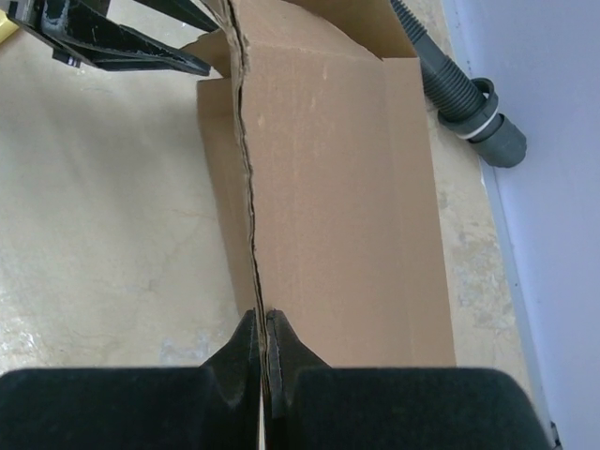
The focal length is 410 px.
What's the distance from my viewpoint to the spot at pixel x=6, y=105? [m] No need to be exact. 0.37
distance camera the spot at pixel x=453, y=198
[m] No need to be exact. 0.55
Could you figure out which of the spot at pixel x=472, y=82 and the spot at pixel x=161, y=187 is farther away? spot at pixel x=472, y=82
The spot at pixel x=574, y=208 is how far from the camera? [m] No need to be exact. 0.51
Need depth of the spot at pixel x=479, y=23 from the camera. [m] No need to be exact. 0.54
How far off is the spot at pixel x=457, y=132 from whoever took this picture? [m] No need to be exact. 0.51
